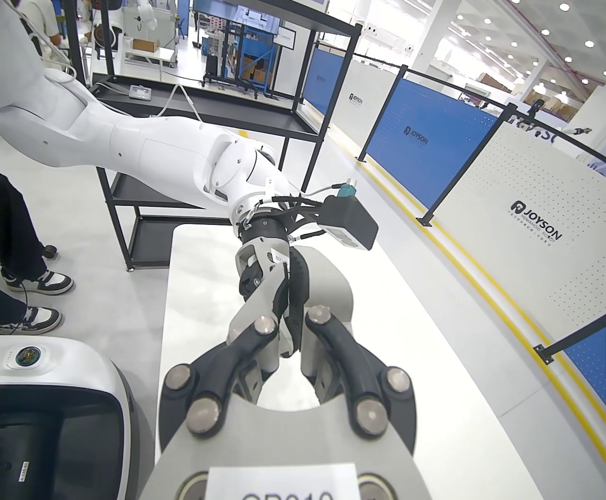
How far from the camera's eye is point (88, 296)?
2.482 ft

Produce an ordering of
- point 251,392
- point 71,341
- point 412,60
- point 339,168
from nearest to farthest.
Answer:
point 251,392
point 71,341
point 339,168
point 412,60

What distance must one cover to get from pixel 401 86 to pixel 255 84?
4.013ft

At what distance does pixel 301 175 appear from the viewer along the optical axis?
5.341 feet

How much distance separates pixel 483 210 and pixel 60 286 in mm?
2018

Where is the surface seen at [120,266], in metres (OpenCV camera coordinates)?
(-0.703, 0.117, 0.874)

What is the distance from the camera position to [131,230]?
985 mm

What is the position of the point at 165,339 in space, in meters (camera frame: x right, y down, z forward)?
(-0.200, 0.152, 0.332)

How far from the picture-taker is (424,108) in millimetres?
1549

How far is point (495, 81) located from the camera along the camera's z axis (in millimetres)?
3315

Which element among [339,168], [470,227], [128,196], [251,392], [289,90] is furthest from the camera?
[289,90]

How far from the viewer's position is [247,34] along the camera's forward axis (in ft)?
5.82

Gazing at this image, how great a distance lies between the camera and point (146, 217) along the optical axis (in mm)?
994

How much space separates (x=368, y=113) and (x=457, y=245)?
1212 mm

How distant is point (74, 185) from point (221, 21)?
1.62m

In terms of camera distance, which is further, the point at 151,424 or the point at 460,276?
the point at 460,276

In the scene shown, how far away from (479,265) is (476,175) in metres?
0.55

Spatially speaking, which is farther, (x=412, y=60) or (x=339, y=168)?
(x=412, y=60)

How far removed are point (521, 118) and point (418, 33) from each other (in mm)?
3045

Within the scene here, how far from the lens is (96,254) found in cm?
86.8

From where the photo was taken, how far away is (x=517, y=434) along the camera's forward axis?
2.908 ft

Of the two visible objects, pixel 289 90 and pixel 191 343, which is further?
pixel 289 90

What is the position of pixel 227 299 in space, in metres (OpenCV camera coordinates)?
(-0.137, 0.115, 0.422)
